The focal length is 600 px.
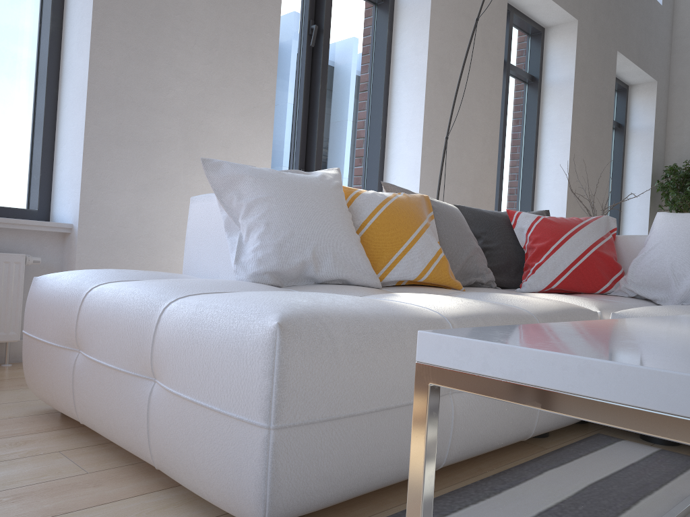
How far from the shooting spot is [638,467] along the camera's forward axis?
1599 millimetres

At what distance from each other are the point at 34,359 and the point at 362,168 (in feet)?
9.97

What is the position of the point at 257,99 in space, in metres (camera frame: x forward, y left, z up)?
(3.17, 0.46, 0.84)

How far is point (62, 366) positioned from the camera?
160 cm

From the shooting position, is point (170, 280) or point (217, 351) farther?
point (170, 280)

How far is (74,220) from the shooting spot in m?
2.57

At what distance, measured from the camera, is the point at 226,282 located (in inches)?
61.0

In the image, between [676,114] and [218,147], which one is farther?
[676,114]

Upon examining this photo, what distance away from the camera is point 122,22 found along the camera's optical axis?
263 cm

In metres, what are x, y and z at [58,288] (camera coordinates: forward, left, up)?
(1.69, 0.81, -0.08)

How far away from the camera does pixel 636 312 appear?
74.7 inches

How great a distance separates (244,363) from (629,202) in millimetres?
7640

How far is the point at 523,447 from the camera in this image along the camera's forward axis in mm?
1759

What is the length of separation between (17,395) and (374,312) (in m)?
1.42

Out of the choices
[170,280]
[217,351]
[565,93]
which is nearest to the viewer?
[217,351]

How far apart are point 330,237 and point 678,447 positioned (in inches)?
50.0

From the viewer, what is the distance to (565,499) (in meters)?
1.34

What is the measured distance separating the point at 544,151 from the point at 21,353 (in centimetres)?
504

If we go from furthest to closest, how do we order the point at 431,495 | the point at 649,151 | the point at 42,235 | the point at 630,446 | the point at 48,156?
the point at 649,151 > the point at 48,156 > the point at 42,235 > the point at 630,446 > the point at 431,495

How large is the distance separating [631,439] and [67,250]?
2.32 meters

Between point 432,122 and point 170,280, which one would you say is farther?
point 432,122

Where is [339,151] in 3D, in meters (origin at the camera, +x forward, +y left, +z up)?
(4.25, 0.04, 0.76)

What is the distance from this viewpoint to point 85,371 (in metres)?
1.50
